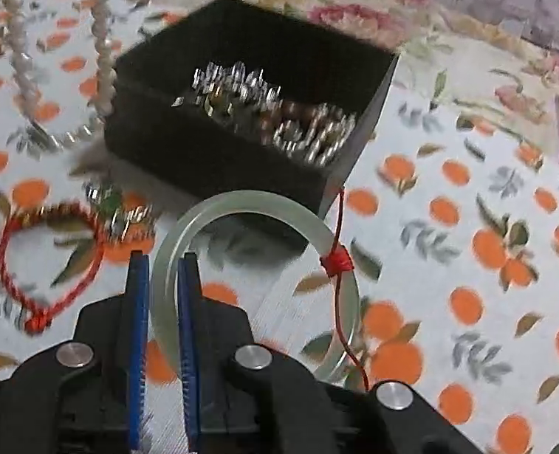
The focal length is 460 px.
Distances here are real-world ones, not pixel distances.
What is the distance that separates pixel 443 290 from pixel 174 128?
0.525 ft

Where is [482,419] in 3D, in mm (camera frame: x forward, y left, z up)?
(185, -99, -91)

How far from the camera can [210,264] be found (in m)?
0.216

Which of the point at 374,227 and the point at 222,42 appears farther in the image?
the point at 222,42

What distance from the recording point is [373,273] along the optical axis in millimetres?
228

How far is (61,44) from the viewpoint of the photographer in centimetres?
32.2

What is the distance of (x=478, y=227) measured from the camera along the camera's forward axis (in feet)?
0.850

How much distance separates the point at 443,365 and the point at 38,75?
325 mm

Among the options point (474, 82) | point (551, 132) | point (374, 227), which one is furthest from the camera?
point (474, 82)

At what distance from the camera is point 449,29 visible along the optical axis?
1119 millimetres

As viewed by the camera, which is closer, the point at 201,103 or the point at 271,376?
the point at 271,376

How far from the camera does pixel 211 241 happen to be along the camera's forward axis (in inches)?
8.84

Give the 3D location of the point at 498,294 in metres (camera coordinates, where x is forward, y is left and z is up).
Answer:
(0.230, -0.123, -0.040)

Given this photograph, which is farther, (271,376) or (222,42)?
(222,42)

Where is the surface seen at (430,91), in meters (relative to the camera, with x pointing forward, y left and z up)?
(0.906, -0.333, 0.271)

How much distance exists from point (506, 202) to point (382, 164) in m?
0.092

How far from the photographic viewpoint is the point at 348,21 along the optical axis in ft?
3.515

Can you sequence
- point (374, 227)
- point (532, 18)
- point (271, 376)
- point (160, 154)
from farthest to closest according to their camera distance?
point (532, 18)
point (374, 227)
point (160, 154)
point (271, 376)

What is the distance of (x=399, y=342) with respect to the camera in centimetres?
20.5

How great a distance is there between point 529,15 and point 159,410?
7.064ft

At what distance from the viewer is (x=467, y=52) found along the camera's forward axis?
1060 millimetres

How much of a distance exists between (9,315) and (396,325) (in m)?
0.179

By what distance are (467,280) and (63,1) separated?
0.431 m
